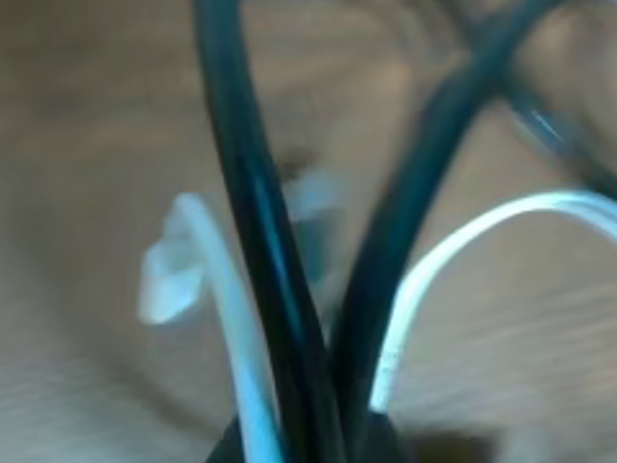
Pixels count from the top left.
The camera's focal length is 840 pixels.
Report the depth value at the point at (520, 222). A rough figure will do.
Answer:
Estimated at 265mm.
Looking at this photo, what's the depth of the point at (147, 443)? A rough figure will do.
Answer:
Looks like 243mm.
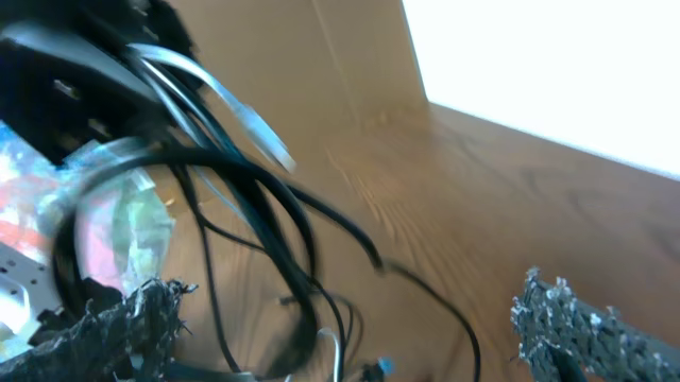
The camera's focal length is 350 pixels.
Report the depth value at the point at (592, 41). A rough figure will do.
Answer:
Estimated at 474mm.
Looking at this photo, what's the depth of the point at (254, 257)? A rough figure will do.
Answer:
Looks like 647mm.
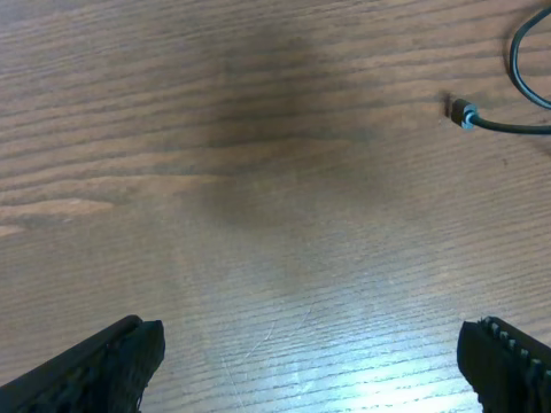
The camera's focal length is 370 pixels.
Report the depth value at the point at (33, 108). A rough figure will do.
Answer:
Estimated at 267mm.
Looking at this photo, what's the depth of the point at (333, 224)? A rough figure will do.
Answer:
Looks like 239mm.
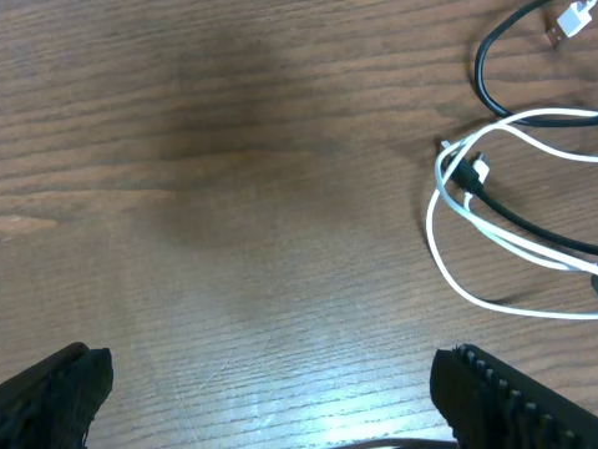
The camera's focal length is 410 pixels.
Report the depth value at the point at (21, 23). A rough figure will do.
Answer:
Estimated at 244mm.
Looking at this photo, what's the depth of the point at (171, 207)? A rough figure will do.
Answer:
Looks like 239mm.
